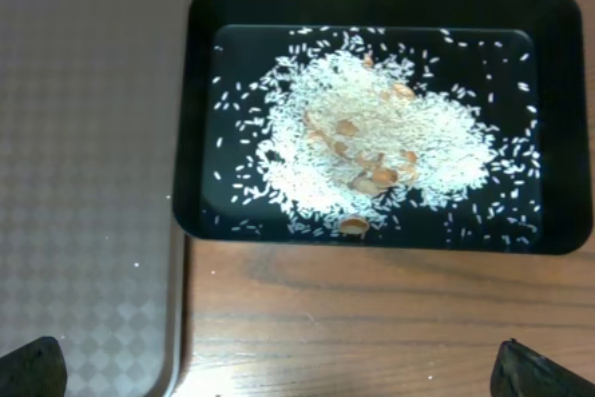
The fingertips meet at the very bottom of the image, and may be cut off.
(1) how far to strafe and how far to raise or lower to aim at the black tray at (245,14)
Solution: Left by 2.3 centimetres, up by 7.6 centimetres
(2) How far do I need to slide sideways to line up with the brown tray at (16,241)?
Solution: Left by 19.7 centimetres
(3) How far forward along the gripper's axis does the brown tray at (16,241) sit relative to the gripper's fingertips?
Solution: 21.9 centimetres
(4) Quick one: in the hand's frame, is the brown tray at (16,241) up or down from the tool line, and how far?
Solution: Down by 8.1 centimetres
